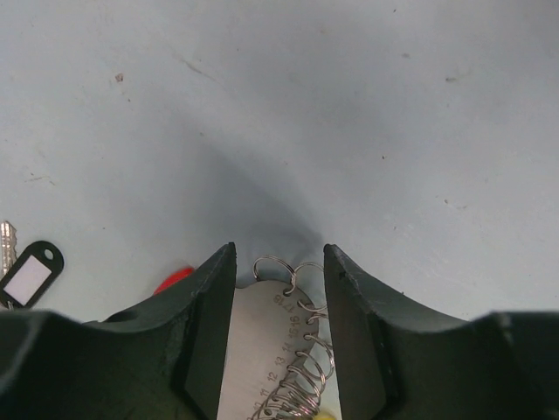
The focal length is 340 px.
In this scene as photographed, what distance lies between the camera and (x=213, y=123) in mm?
154

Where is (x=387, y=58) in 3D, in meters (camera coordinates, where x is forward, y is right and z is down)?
(0.138, 0.043, -0.063)

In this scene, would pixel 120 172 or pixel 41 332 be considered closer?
pixel 41 332

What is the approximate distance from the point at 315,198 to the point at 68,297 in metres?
0.15

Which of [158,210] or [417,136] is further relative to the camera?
[158,210]

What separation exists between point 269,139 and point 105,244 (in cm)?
10.2

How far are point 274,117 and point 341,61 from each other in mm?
36

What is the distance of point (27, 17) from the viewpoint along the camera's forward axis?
0.515 feet

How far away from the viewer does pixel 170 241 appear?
170 mm

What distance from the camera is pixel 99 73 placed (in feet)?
0.52

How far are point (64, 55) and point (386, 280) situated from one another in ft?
0.60

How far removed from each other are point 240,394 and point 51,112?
0.17 metres

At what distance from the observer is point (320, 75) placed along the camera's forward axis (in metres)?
0.14

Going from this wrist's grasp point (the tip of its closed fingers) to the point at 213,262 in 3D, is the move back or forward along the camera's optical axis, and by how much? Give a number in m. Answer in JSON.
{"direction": "back", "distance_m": 0.028}

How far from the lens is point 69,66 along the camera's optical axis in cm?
15.9

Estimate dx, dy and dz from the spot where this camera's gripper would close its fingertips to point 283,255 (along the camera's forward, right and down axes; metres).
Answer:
(0.013, 0.002, 0.003)

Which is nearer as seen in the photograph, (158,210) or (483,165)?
(483,165)

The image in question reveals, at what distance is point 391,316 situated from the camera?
0.07 meters

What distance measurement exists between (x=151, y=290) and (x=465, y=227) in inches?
6.10

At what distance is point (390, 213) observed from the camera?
151mm

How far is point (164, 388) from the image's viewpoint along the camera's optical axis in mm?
64

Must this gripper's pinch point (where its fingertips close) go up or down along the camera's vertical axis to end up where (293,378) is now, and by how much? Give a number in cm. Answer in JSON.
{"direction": "down", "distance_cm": 6.8}

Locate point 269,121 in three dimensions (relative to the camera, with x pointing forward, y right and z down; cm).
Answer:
(15.0, -0.6, -4.0)

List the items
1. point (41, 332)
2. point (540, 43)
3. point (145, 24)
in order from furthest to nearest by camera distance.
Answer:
point (145, 24) > point (540, 43) > point (41, 332)

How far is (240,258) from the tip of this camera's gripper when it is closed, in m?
0.03

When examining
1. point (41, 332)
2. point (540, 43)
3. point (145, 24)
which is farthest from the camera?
point (145, 24)

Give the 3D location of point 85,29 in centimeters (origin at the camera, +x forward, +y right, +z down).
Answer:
(15.4, -9.0, -8.4)
